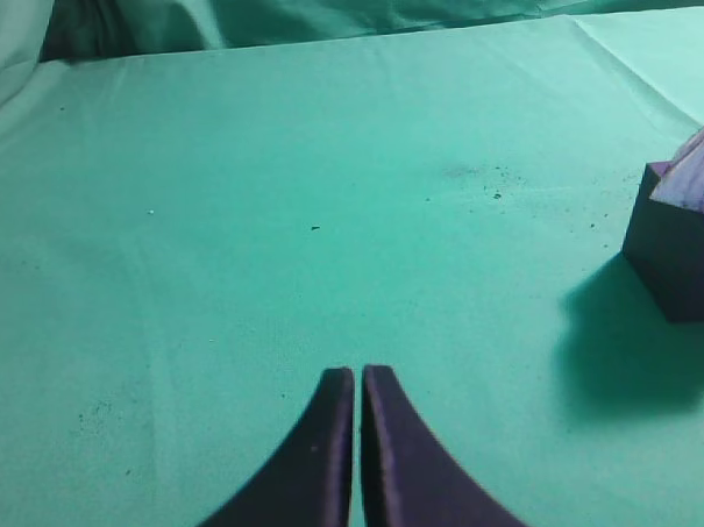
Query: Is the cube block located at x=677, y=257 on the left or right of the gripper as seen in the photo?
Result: Right.
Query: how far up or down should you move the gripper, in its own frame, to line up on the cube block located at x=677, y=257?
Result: 0.033 metres down.
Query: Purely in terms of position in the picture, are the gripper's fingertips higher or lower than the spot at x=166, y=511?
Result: Higher.
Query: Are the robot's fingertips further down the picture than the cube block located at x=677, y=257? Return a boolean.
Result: True.
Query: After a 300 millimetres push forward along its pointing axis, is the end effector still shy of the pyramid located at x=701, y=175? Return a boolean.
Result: False
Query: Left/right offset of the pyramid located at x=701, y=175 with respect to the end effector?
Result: 0.163 metres right.
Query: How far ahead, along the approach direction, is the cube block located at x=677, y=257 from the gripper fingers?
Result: About 0.178 metres.
